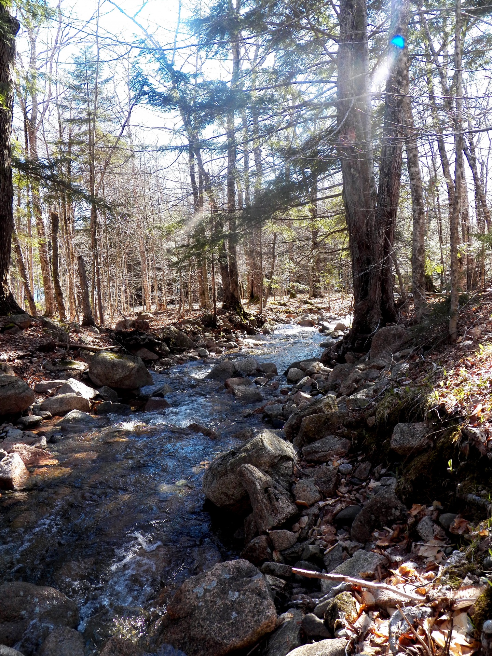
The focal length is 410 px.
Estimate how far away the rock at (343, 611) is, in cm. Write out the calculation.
Opposite edges: (348, 592), (331, 630)
Actual size ≈ 25.0 cm
Apparent size = √((348 - 331)² + (630 - 592)²) = 42 px
Depth = focal length · actual size / apparent size = 410 · 25.0 / 42 = 244.0 cm
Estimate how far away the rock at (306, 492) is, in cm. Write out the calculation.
Opposite edges: (292, 492), (319, 492)
Actual size ≈ 27.9 cm
Apparent size = 319 - 292 = 27 px
Depth = focal length · actual size / apparent size = 410 · 27.9 / 27 = 423.7 cm
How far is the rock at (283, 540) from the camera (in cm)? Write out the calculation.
Opposite edges: (269, 536), (297, 536)
Actual size ≈ 25.3 cm
Apparent size = 297 - 269 = 28 px
Depth = focal length · actual size / apparent size = 410 · 25.3 / 28 = 370.5 cm
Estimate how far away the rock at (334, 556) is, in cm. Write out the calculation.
Opposite edges: (339, 543), (327, 572)
Actual size ≈ 25.0 cm
Apparent size = √((339 - 327)² + (572 - 543)²) = 31 px
Depth = focal length · actual size / apparent size = 410 · 25.0 / 31 = 330.6 cm
